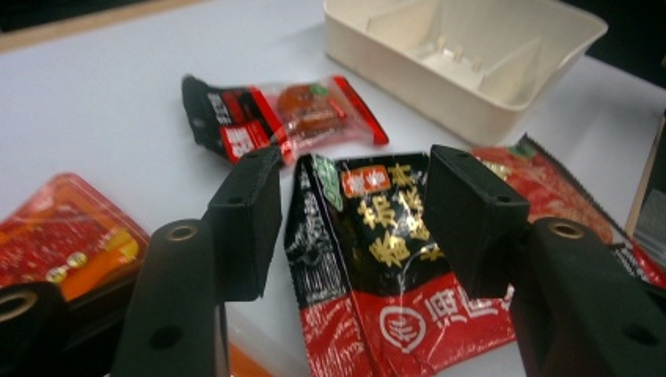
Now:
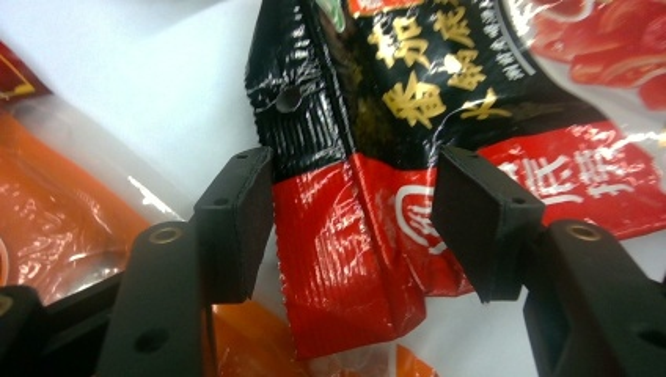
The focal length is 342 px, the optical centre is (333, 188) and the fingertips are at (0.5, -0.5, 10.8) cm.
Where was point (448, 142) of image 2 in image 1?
[412, 276]
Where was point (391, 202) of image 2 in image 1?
[376, 320]
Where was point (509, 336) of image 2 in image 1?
out of view
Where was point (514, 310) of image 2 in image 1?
out of view
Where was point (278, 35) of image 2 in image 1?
[302, 215]
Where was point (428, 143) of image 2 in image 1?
[400, 277]
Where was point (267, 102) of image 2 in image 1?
[297, 256]
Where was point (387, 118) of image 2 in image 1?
[372, 262]
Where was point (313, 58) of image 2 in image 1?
[323, 228]
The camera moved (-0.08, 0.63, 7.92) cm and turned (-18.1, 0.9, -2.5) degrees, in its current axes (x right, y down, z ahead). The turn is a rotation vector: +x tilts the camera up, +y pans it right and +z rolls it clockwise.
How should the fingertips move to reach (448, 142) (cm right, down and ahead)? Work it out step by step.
Same point in image 1: (412, 276)
Lens distortion: small
Without the rotation = (412, 276) rotated by (18.1, -0.9, 2.5) degrees = (403, 169)
Disparity in x = 403 - 448 = -45 px
Pixels from centre = 403 - 333 = 70 px
Depth = (focal length * move right - pixels from centre * move ahead) / disparity = (342 * (-0.08) - 70 * 7.92) / (-45) = (-27.36 - 554.4) / (-45) = -581.76 / (-45) = 12.9 cm
Right of the camera = (x - centre x) * depth / focal length = (448 - 333) * 12.9 / 342 = 4.3 cm
Down from the camera = (y - centre y) * depth / focal length = (142 - 188) * 12.9 / 342 = -1.7 cm
Offset = (right, down, depth) - fingertips = (4.3, -1.7, 12.9) - (0.5, -0.5, 10.8) = (3.8, -1.2, 2.1) cm
Is that point where the fingertips would close? no
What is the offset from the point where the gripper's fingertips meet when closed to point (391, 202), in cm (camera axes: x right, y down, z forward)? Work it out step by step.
Same point in image 1: (376, 320)
Lens distortion: small
Without the rotation = (376, 320) rotated by (18.1, -0.9, 2.5) degrees = (365, 207)
Disparity in x = 365 - 391 = -26 px
Pixels from centre = 365 - 333 = 32 px
Depth = (focal length * move right - pixels from centre * move ahead) / disparity = (342 * (-0.08) - 32 * 7.92) / (-26) = (-27.36 - 253.44) / (-26) = -280.8 / (-26) = 10.8 cm
Right of the camera = (x - centre x) * depth / focal length = (391 - 333) * 10.8 / 342 = 1.8 cm
Down from the camera = (y - centre y) * depth / focal length = (202 - 188) * 10.8 / 342 = 0.4 cm
Offset = (right, down, depth) - fingertips = (1.8, 0.4, 10.8) - (0.5, -0.5, 10.8) = (1.3, 0.9, 0.0) cm
Is that point where the fingertips would close? yes
